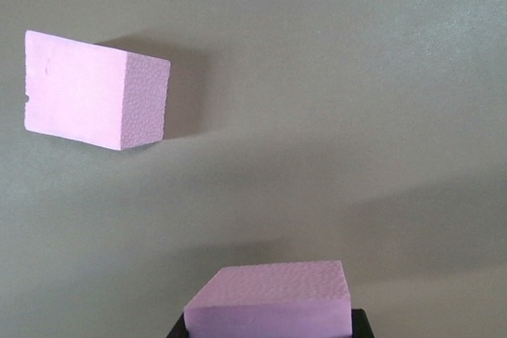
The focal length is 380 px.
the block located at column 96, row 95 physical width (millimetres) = 58
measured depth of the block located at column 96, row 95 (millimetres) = 223
